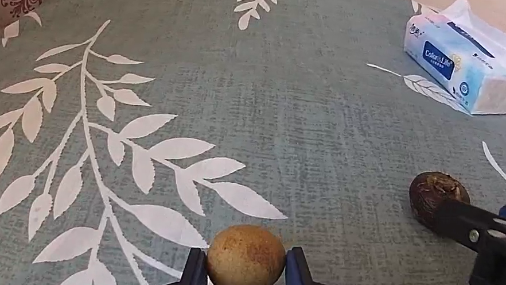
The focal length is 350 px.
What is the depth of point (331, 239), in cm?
17.6
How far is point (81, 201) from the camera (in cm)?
17.4
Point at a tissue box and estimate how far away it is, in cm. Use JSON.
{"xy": [467, 59], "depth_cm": 26.8}
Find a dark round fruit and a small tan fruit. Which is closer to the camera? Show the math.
Dark round fruit: at (429, 189), depth ≈ 18.2 cm
Small tan fruit: at (244, 254), depth ≈ 11.3 cm
Compare the depths: 11.3 < 18.2
Closer to the camera: small tan fruit
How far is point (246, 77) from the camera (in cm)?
27.0
